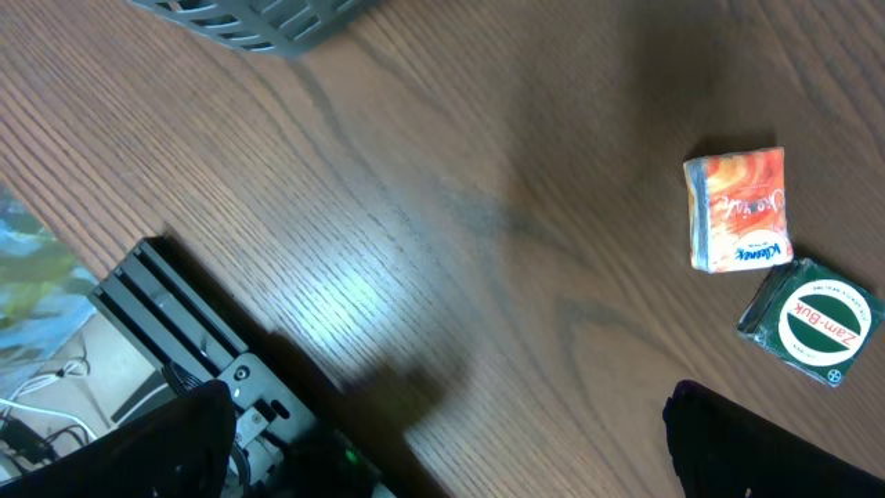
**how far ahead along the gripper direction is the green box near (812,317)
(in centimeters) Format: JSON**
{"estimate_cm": 16.5}

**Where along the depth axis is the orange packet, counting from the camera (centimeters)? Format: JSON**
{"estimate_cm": 27.1}

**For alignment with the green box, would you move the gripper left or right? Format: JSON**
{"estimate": "right"}

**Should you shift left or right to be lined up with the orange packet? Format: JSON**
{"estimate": "right"}

